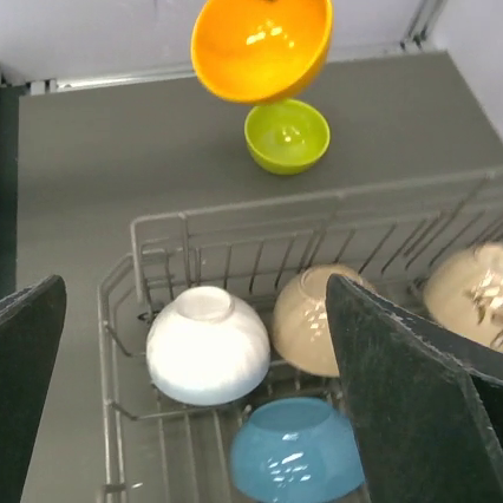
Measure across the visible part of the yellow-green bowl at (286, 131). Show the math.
Real span ~ 10.8 cm
Edges: (248, 146), (329, 128)
Span in the image = sqrt((329 - 248)**2 + (146 - 128)**2) = 83 px
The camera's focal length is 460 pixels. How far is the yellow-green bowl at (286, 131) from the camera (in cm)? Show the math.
Distance from the camera = focal length * real span / span in the image = 460 * 10.8 / 83 = 59.9 cm
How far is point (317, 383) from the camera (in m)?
0.498
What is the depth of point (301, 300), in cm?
42.8
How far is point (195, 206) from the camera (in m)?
0.610
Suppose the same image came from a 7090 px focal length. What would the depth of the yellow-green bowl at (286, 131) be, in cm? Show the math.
Distance from the camera = focal length * real span / span in the image = 7090 * 10.8 / 83 = 922.6 cm
